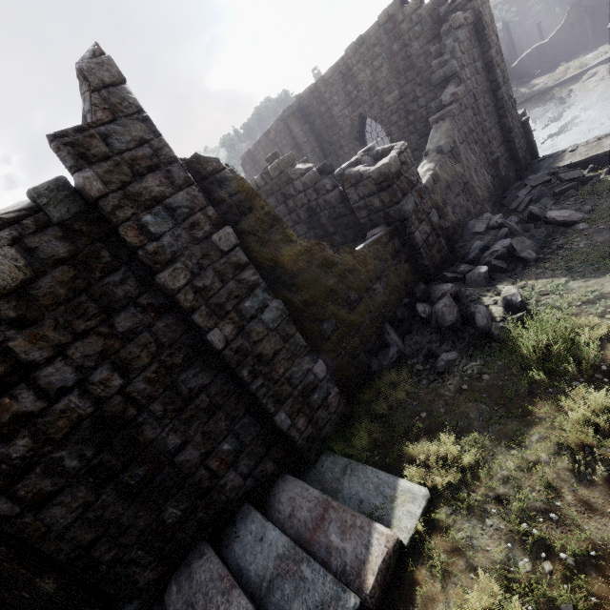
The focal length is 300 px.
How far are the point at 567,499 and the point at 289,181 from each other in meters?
9.36

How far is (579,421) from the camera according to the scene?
3.99m

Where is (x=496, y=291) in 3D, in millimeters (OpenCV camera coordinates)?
(4361, -315, 6961)

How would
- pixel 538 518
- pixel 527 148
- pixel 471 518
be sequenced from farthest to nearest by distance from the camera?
pixel 527 148, pixel 471 518, pixel 538 518

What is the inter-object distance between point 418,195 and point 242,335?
6.07 m

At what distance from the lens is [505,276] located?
760 centimetres

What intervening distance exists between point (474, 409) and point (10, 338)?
6.36 m

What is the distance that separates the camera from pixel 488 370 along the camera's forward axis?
545cm

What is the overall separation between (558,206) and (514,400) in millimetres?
8835

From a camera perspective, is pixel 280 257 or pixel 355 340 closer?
pixel 280 257

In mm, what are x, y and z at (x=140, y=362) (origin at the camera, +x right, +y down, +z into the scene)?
(-2259, 792, 4191)

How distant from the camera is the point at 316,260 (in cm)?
616

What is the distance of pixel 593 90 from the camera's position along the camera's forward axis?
87.8 feet

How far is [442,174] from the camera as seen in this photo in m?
9.59

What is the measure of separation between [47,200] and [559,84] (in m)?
45.6

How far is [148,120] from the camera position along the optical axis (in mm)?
4172

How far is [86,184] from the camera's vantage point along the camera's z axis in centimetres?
363

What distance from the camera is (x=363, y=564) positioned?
353cm

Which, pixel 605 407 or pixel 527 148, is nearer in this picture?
pixel 605 407

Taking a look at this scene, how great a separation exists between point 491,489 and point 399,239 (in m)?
5.71

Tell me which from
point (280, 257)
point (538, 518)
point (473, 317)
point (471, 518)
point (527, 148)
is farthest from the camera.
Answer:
point (527, 148)

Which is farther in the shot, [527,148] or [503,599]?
[527,148]

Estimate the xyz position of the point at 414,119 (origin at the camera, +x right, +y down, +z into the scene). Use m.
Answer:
(5.41, -9.19, 15.12)
